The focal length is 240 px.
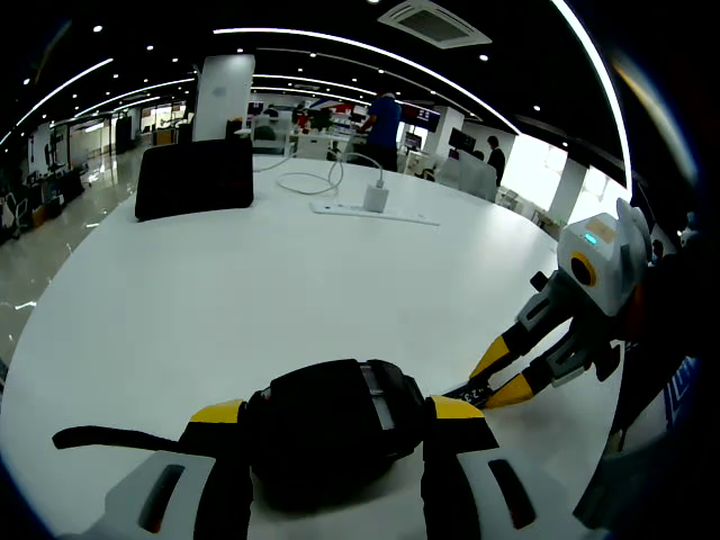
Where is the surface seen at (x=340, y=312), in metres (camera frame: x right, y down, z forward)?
(-0.006, 0.025, 0.229)

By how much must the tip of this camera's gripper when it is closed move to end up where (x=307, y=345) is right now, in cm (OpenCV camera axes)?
(-3.5, -1.0, 7.4)

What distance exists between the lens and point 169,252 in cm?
24.1

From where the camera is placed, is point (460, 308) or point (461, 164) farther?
point (461, 164)

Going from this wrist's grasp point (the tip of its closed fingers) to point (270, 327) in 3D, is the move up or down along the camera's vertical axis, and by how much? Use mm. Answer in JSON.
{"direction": "up", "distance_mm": 23}

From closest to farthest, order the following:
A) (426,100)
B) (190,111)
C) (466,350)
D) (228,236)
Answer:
(466,350), (228,236), (190,111), (426,100)

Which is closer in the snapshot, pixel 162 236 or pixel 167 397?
pixel 167 397

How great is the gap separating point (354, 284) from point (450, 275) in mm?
163

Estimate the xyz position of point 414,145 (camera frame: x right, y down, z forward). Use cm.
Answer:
(115.6, -236.8, 341.8)

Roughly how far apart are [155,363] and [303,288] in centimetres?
16.1

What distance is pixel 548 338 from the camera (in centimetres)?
26.5

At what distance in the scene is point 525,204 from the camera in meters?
4.10

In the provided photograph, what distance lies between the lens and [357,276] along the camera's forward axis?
0.28 meters

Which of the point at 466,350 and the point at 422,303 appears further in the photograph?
the point at 422,303

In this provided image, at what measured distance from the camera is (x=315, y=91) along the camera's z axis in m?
4.82

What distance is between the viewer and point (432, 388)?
0.18 m

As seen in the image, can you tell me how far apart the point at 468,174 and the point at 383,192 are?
1.31 meters

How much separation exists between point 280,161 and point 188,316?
0.73 metres

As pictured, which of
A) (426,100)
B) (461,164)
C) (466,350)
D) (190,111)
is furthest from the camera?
(426,100)

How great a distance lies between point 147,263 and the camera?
0.22m

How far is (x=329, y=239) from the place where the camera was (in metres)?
0.34

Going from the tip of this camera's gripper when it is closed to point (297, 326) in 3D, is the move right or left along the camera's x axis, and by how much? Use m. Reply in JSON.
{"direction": "left", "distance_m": 0.046}

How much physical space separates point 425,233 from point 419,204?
222mm

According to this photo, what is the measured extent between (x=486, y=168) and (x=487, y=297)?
5.442 feet

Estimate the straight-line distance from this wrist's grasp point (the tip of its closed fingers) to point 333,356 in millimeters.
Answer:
73

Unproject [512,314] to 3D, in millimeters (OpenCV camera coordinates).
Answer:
(246, 42, 290)

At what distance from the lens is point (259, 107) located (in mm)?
4280
